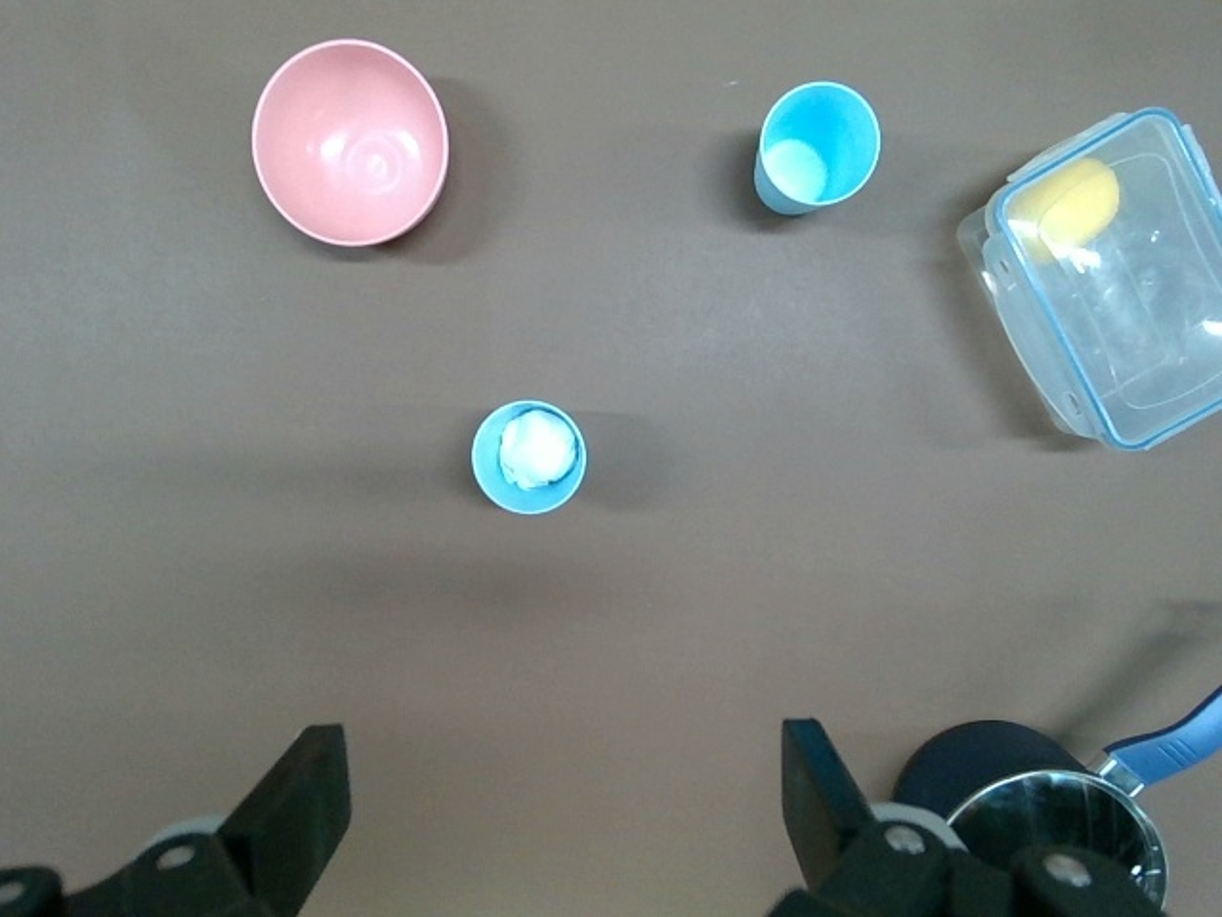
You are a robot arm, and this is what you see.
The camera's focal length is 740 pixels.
The width across the pink bowl at (350, 138) works out to 133 millimeters.
The pink bowl at (350, 138) and the blue cup at (821, 138) are 340 millimeters apart.
